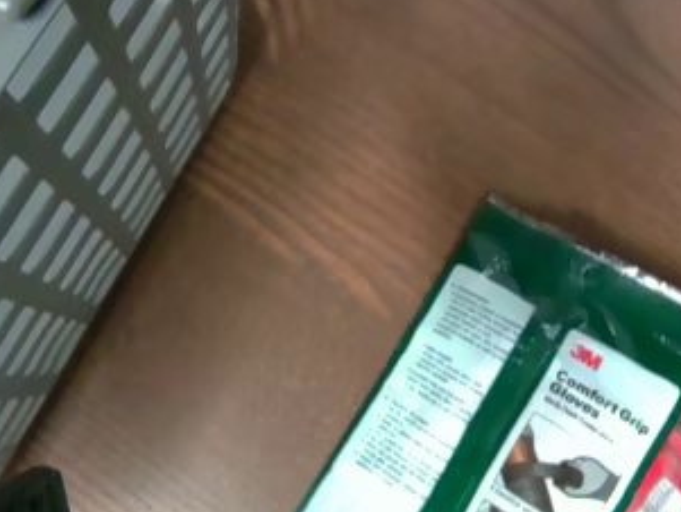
Can you see whether pixel (673, 374) or pixel (270, 184) is farther from the camera? pixel (270, 184)
Let me know the depth of pixel (247, 329). [centimeters] Just the number. 40.1
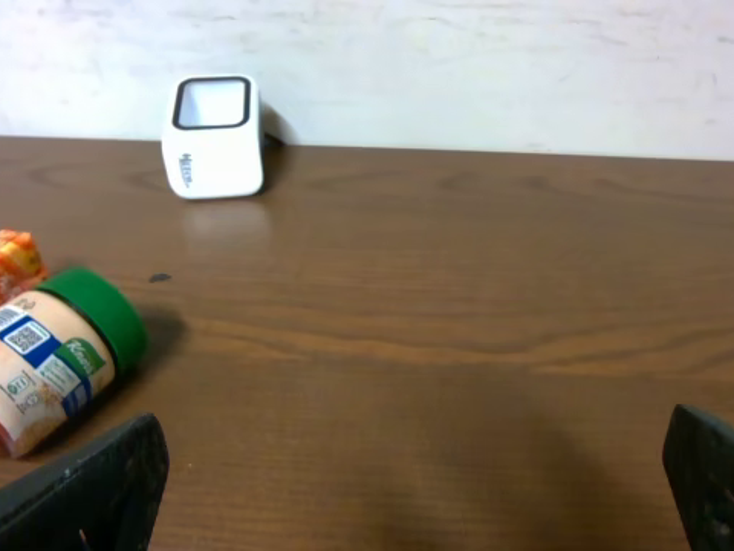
Can you see whether pixel (535, 435) or the white scanner located at (213, 138) is farther from the camera? white scanner located at (213, 138)
Let me know the depth of the jar located at (28, 360). [centimeters] Just the number. 24.6
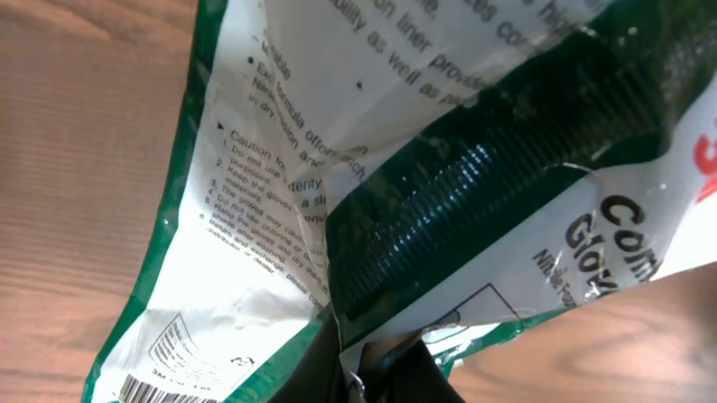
Let me know the depth of pixel (103, 235). [centimeters] Just the number. 25.3
